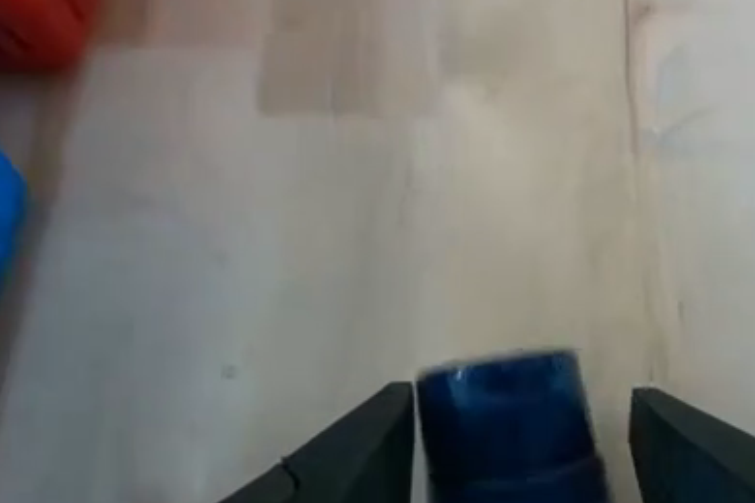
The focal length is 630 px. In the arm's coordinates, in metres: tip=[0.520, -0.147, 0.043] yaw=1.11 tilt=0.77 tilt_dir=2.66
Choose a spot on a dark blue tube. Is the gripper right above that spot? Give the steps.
Dark blue tube: at (508, 480)
Going straight down, the gripper lands at: (524, 411)
Gap right in the image ≈ -0.004 m
Gap up in the image ≈ -0.013 m
Image right, in the arm's axes = (cos(yaw), sin(yaw)) = (cos(1.11), sin(1.11)) = (0.445, 0.896)
Image up, in the arm's axes = (-sin(yaw), cos(yaw)) = (-0.896, 0.445)
Move = gap right × image right + gap up × image up = -0.004 × (0.445, 0.896) + (-0.013) × (-0.896, 0.445) = (0.010, -0.009) m
Goal = tip + move = (0.520, -0.147) + (0.010, -0.009) = (0.530, -0.156) m
Length of the move = √(0.010² + (-0.009)²) = 0.013 m
Lined up (within 0.02 m)? 0.013 < 0.02, so yes
